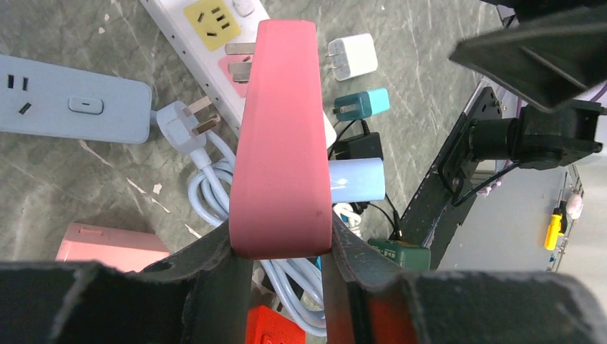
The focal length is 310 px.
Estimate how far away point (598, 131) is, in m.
0.36
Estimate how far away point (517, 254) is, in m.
0.62
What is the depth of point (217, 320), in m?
0.08
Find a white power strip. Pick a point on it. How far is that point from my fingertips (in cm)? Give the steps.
Where the fingertips would meet: at (290, 210), depth ≈ 14.9 cm
White power strip: at (61, 102), depth ≈ 18.9 cm
Ahead = object depth − fingertip depth = 18.9 − 14.9 = 4.0 cm
Right of the fingertips ≈ -14.3 cm
Down from the fingertips ≈ -6.2 cm
Straight-line distance = √(ahead² + right² + down²) = √(4.0² + (-14.3)² + (-6.2)²) = 16.1 cm
